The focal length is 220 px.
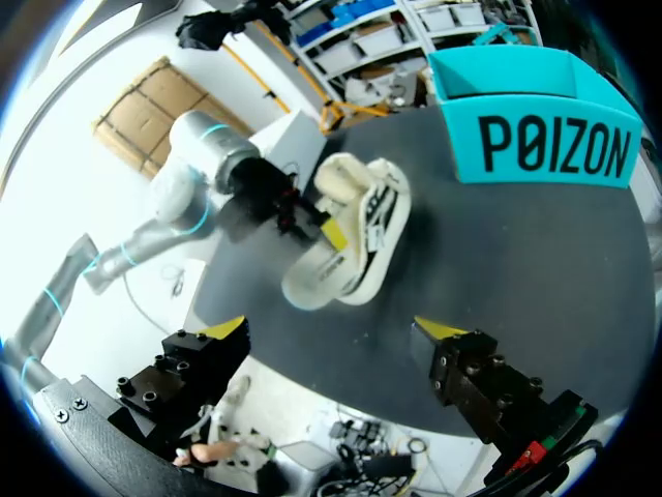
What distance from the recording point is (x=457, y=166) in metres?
0.285

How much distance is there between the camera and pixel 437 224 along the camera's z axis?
31.0 cm

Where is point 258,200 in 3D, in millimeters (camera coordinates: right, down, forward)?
(-89, -56, 257)

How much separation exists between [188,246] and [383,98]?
2.368 meters

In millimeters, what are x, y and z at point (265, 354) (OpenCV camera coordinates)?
(-126, 211, 375)

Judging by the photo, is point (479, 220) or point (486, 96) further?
point (479, 220)

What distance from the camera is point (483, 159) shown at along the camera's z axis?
25.0cm

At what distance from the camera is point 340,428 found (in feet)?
2.317

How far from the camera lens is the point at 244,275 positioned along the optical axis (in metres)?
0.542

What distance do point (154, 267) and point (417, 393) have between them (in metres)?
1.603

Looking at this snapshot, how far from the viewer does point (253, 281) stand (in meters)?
0.506

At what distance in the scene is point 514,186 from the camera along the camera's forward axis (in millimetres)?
248

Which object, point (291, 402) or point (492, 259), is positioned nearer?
point (492, 259)

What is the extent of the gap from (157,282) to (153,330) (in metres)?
0.357

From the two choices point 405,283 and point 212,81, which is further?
point 212,81

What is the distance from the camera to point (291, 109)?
2047mm

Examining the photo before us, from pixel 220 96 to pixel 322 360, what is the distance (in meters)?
1.988

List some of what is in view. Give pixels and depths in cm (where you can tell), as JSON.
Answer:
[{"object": "shoebox", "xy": [537, 134]}, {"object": "shoe", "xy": [352, 233], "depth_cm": 29.6}]
